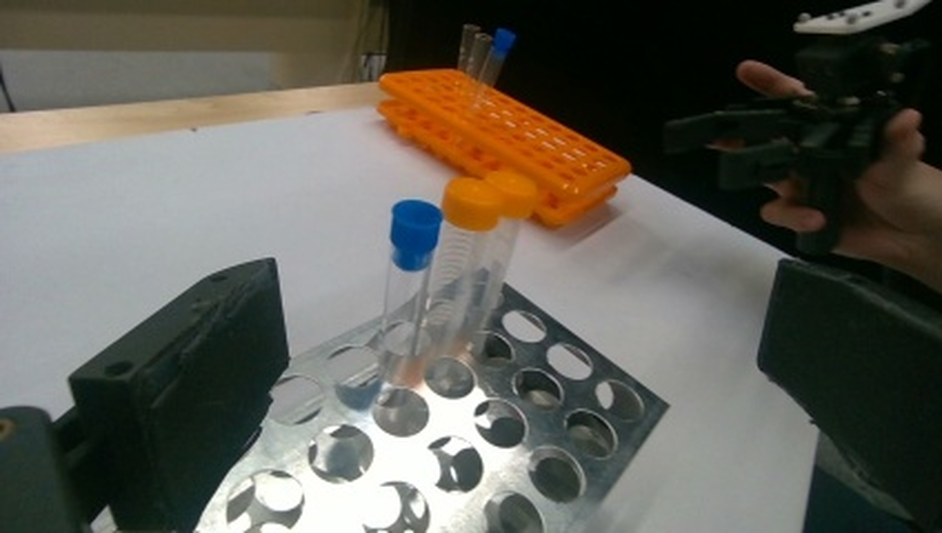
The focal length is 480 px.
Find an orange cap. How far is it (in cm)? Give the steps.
Pixel: (472, 203)
Edge pixels: (443, 204), (500, 204)
Span in the image = 500 - 443 = 57 px
Real span ≈ 2.0 cm
Distance = focal length * real span / span in the image = 480 * 2.0 / 57 = 16.8 cm
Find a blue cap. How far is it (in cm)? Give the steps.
Pixel: (416, 216)
Edge pixels: (416, 200), (416, 269)
Span in the image = 269 - 200 = 69 px
Real span ≈ 2.2 cm
Distance = focal length * real span / span in the image = 480 * 2.2 / 69 = 15.3 cm
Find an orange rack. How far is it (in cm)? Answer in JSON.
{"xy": [483, 132], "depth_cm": 43.6}
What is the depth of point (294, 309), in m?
0.28
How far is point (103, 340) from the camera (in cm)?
22.9
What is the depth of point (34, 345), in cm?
21.8
